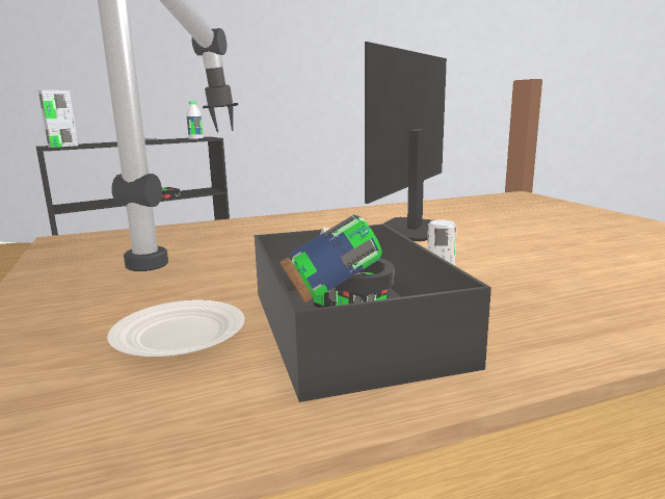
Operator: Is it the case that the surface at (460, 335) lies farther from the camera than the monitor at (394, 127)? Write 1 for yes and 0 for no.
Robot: 0
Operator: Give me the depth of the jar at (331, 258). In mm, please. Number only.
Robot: 695
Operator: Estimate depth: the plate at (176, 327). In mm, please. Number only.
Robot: 826
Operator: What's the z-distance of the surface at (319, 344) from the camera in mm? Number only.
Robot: 607
